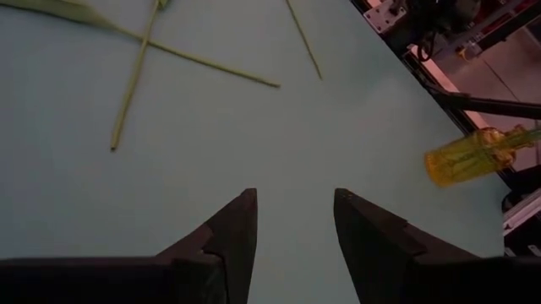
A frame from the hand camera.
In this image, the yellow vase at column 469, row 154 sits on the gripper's right.
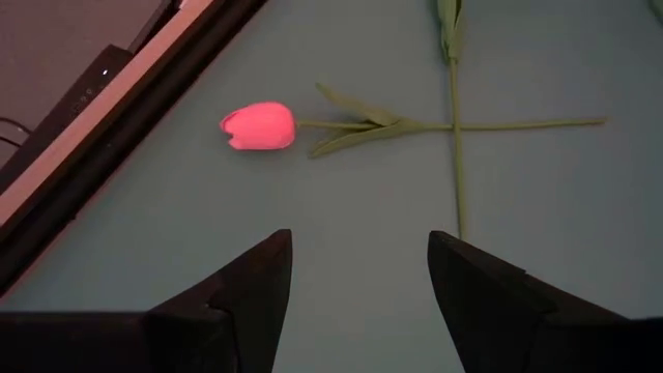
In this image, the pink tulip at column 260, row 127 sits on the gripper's left.
